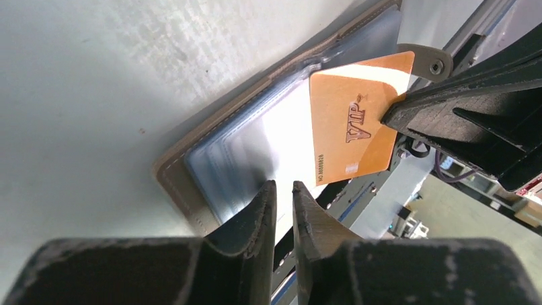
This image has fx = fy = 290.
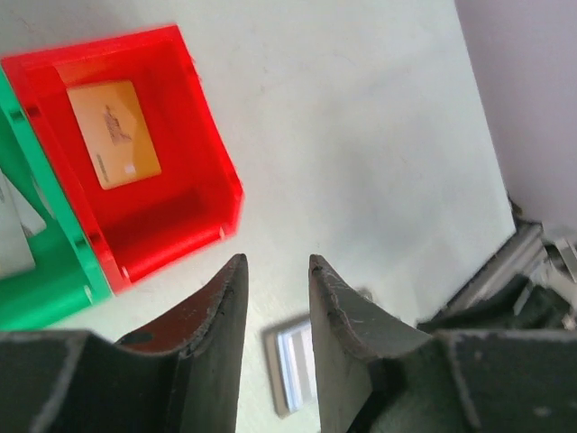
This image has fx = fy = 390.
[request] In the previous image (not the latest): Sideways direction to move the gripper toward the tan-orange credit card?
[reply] Right
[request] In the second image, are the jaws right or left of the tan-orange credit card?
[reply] Right
